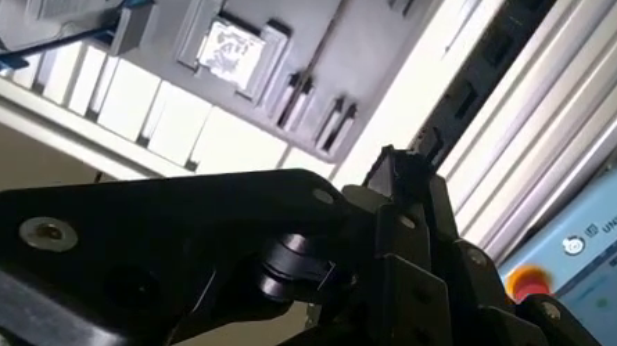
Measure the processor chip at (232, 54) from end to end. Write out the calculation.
Physical span ≈ 3.7 cm
Edge pixels: (203, 40), (256, 66)
Span in pixels = √((256 - 203)² + (66 - 40)²) = 59 px
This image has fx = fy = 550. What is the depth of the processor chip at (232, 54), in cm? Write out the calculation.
Distance = focal length · physical span / span in pixels = 550 · 3.7 / 59 = 34.5 cm
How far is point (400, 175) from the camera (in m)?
0.15
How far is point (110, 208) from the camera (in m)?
0.08
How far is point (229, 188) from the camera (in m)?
0.10
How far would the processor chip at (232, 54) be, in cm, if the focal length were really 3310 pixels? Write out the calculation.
Distance = focal length · physical span / span in pixels = 3310 · 3.7 / 59 = 207.6 cm
